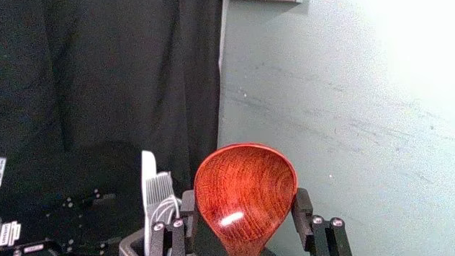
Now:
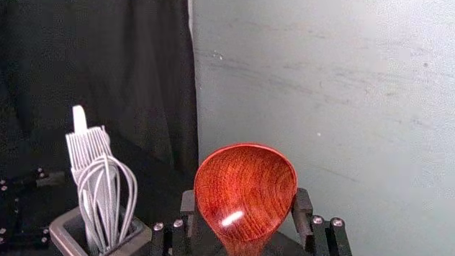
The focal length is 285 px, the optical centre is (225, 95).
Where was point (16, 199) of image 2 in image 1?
[80, 215]
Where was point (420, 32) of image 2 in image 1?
[428, 99]
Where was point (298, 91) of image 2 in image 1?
[314, 135]
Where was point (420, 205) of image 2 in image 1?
[421, 254]
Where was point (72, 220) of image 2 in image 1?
[136, 241]
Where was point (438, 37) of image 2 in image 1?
[444, 105]
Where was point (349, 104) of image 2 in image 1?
[360, 152]
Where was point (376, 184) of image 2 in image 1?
[381, 229]
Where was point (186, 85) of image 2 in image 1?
[211, 116]
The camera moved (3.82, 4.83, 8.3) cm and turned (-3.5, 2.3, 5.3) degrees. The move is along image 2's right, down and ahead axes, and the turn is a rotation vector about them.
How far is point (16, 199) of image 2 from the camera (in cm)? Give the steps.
Same point in image 1: (80, 215)
Lens distortion: small
Without the rotation = (80, 215) rotated by (3.5, -2.3, -5.3) degrees = (80, 210)
Shift in x = 80 - 16 = 64 px
Pixels from centre = 80 - 225 = -145 px
Depth = (focal length × move right - pixels from centre × move ahead) / shift = (285 × 3.82 - (-145) × 8.3) / 64 = (1088.7 - (-1203.5)) / 64 = 2292.2 / 64 = 35.8 cm
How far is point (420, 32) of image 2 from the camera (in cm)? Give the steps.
Same point in image 1: (428, 99)
Lens distortion: small
Without the rotation = (428, 99) rotated by (3.5, -2.3, -5.3) degrees = (411, 64)
Shift in y = 64 - 32 = 32 px
Pixels from centre = 64 - 95 = -31 px
Depth = (focal length × move down - pixels from centre × move ahead) / shift = (285 × 4.83 - (-31) × 8.3) / 32 = (1376.55 - (-257.3)) / 32 = 1633.85 / 32 = 51.1 cm
